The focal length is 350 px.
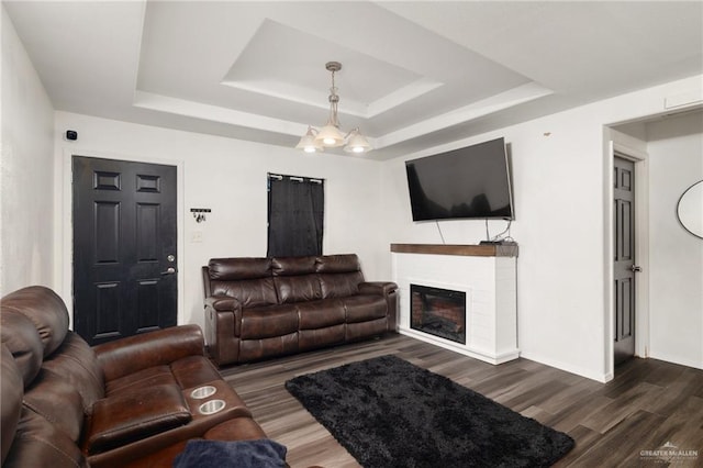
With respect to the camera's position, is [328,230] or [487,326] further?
[328,230]

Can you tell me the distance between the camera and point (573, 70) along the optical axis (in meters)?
2.52

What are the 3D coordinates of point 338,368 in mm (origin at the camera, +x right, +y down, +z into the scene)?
(-116, 1236, 3258)

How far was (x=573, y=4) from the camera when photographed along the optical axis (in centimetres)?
181

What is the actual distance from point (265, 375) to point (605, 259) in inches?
124

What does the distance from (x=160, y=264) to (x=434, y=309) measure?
10.2 ft

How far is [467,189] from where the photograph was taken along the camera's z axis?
12.9ft

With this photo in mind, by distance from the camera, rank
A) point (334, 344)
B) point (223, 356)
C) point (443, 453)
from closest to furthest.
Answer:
point (443, 453) → point (223, 356) → point (334, 344)

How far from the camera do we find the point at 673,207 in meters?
3.41

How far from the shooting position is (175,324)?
385cm

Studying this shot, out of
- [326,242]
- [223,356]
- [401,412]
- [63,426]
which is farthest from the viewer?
[326,242]

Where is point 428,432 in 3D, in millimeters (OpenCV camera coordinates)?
(485, 1241, 2219)

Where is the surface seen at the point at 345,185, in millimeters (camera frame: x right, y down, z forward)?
(-87, -704, 5109)

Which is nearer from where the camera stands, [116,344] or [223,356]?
[116,344]

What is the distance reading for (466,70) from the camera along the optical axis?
9.39 feet

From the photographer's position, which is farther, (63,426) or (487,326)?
(487,326)

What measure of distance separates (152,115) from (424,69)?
8.56ft

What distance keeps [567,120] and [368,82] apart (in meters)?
1.87

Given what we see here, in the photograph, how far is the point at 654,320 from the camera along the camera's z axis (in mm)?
3592

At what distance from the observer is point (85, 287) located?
343 cm

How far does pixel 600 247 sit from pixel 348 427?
2.54m

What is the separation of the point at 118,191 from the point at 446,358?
12.3ft

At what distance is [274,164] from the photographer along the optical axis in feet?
14.8
